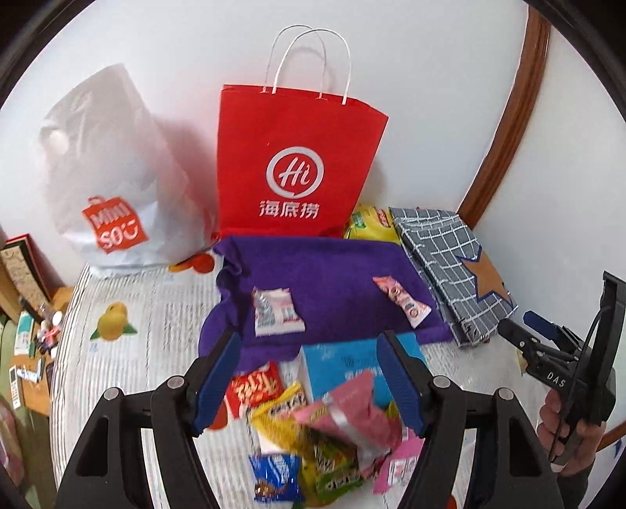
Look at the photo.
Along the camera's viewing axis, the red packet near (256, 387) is two hundred thirty-nine millimetres out.
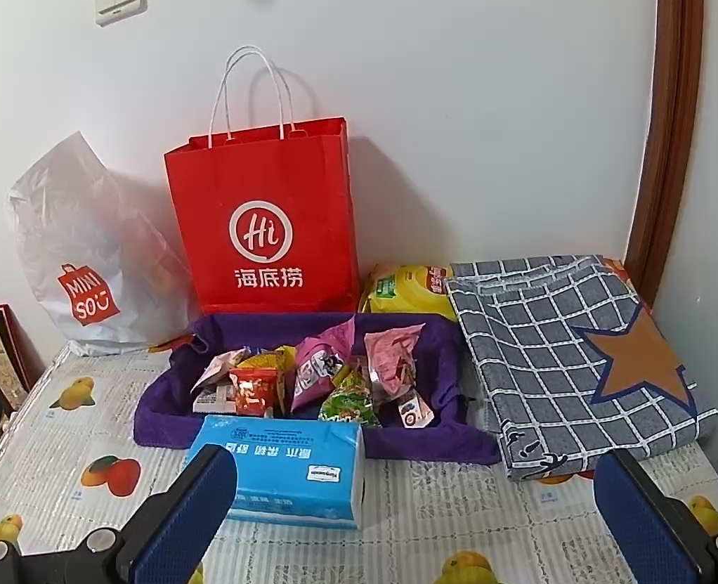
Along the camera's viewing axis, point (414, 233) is six hundred forty-four millimetres out.
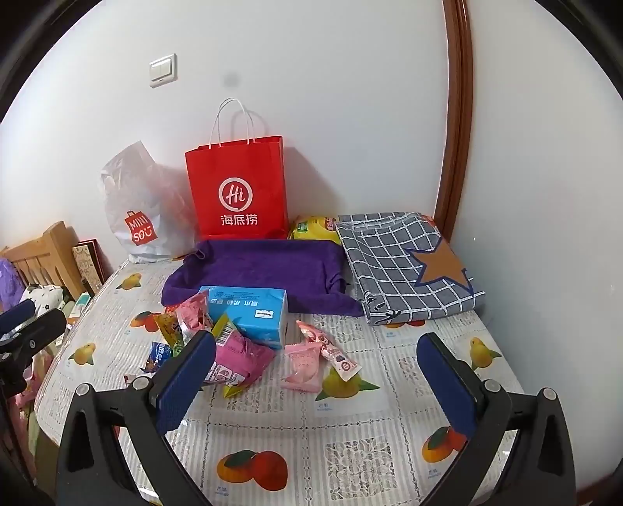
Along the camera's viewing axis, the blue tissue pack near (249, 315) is three hundred thirty-one millimetres out.
